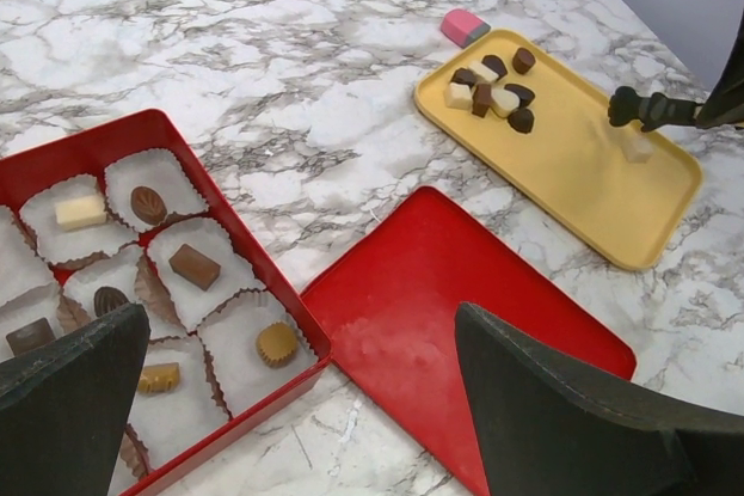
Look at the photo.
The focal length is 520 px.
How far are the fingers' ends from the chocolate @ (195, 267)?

About 26.6 cm straight-line.

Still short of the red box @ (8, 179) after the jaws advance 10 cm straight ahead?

yes

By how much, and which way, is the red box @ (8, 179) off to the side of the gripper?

About 22.6 cm left.

